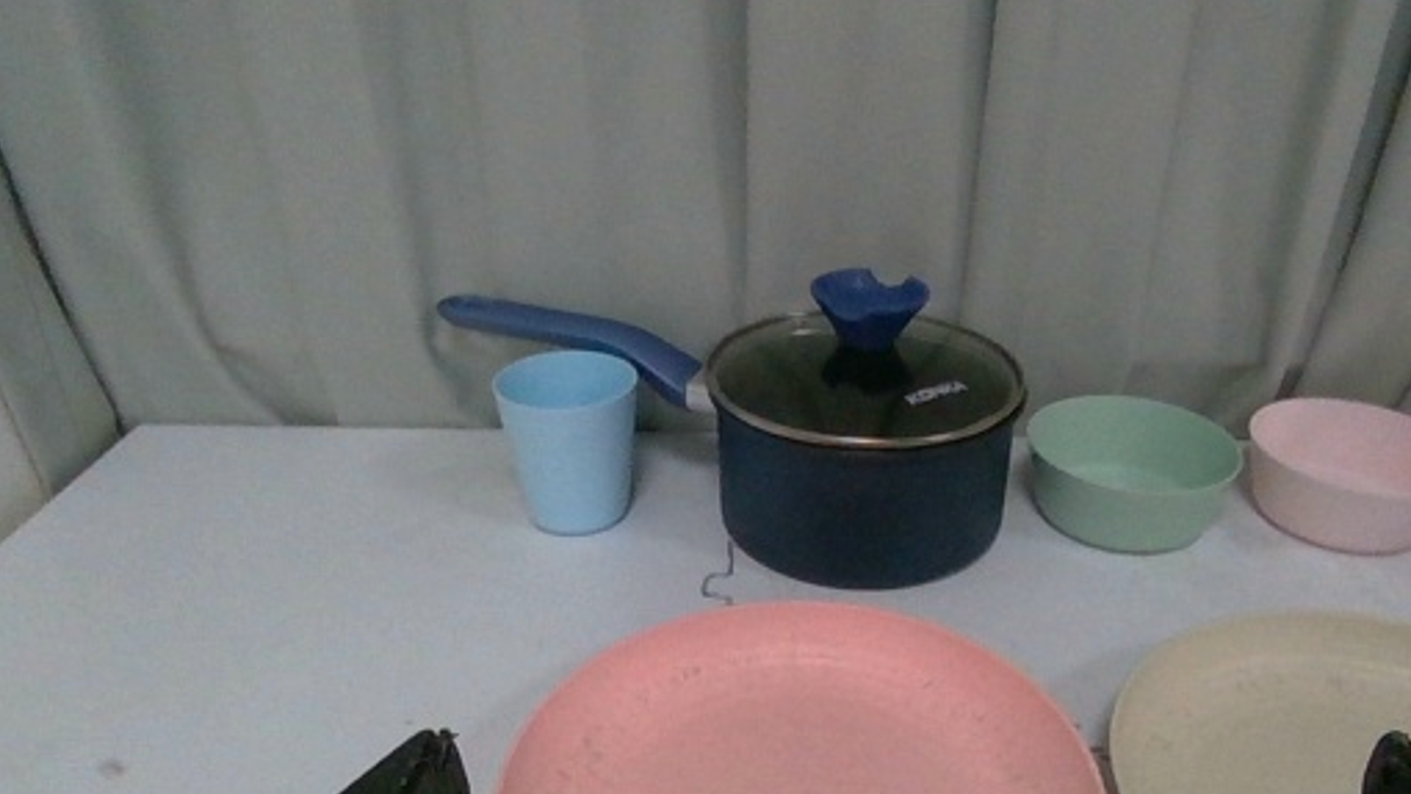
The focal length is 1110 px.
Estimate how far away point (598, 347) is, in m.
0.626
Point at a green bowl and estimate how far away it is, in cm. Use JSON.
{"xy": [1119, 449], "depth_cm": 67.6}
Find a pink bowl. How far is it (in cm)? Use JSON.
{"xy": [1354, 449], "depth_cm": 67.4}
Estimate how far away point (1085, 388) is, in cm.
68.6
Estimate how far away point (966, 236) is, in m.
0.628
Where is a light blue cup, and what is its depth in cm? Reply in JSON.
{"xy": [565, 402], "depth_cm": 62.1}
